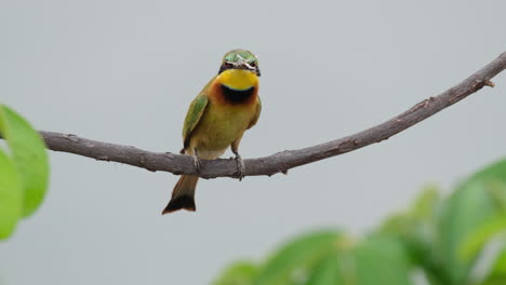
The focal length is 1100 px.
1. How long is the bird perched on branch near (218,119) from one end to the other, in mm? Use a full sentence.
The overall length of the bird perched on branch near (218,119) works out to 150 mm.
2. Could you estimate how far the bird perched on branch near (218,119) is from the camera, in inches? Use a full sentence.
Seen from the camera, the bird perched on branch near (218,119) lies at a depth of 36.5 in.
